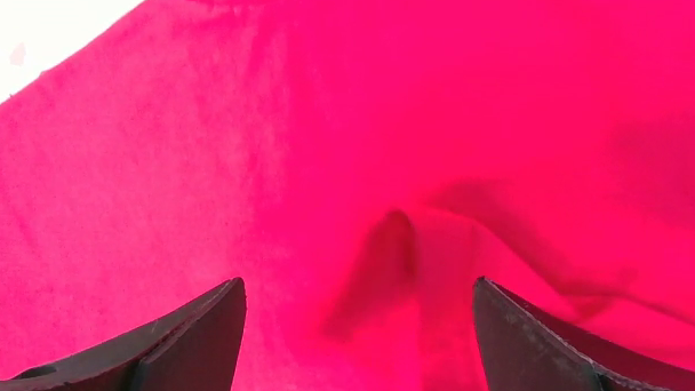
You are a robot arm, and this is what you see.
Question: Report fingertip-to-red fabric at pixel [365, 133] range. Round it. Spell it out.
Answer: three inches

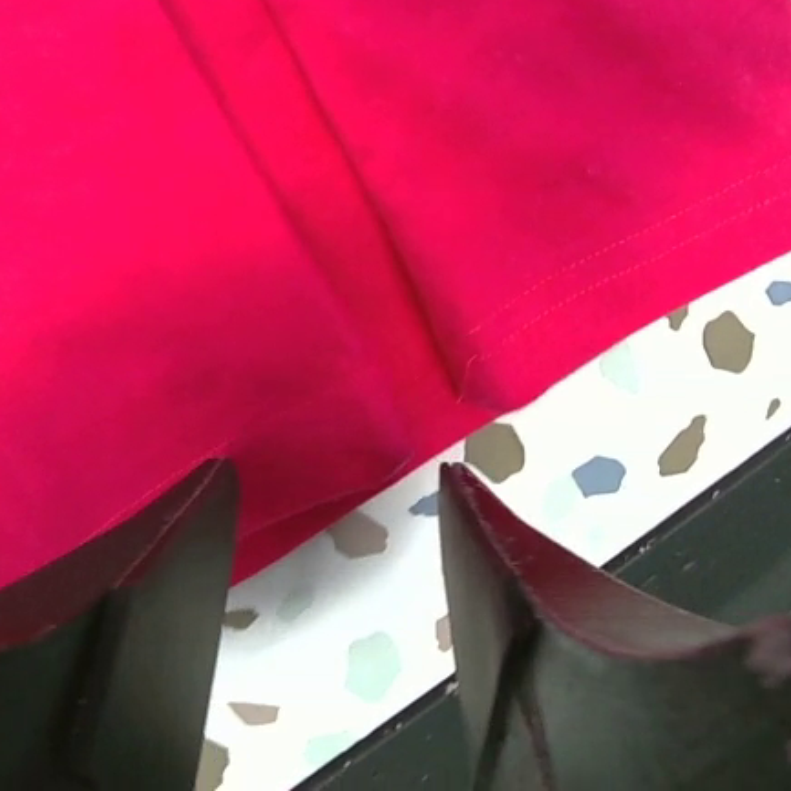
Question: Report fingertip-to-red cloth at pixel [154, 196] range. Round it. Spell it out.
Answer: three inches

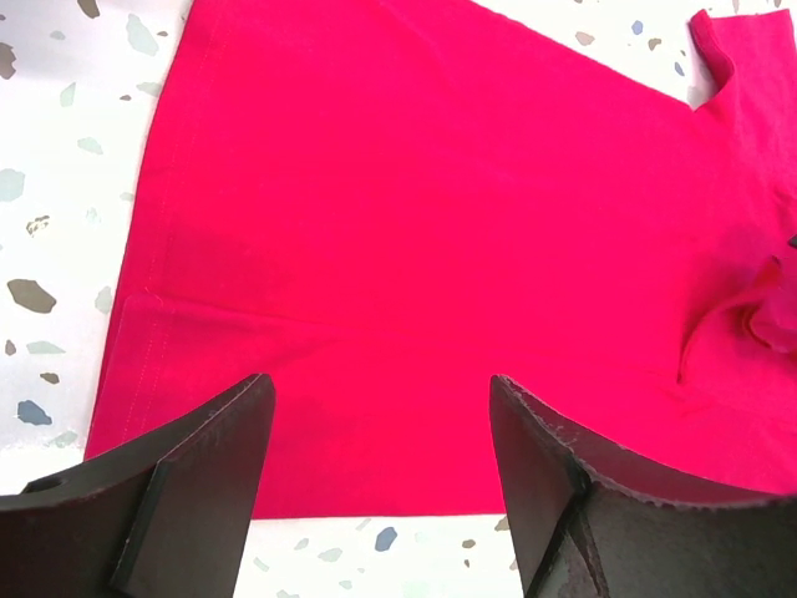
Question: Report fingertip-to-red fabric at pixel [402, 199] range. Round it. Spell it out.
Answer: seven inches

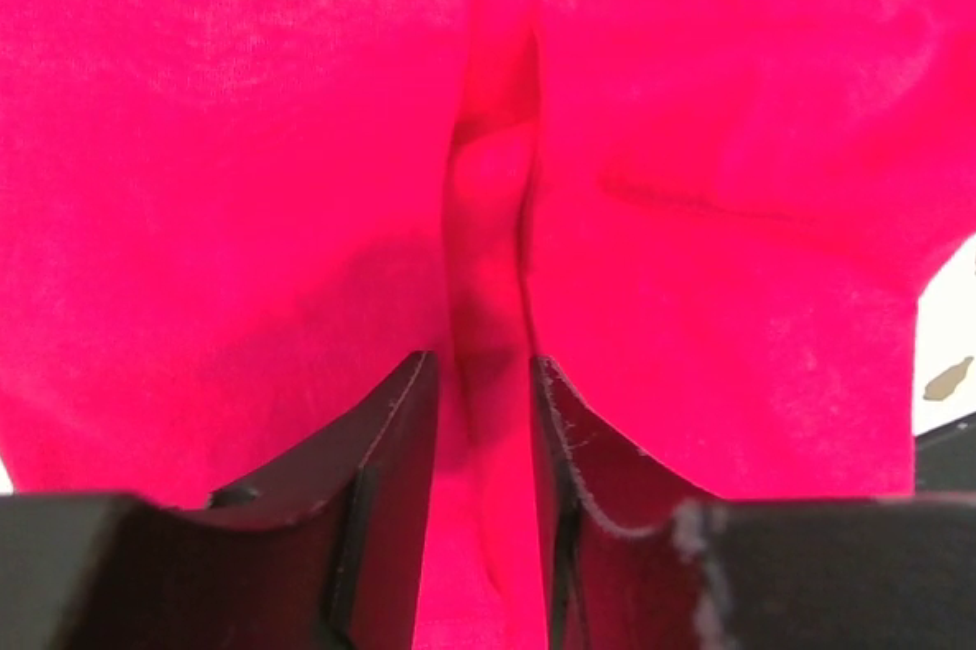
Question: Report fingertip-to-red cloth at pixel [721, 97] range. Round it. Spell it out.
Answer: three inches

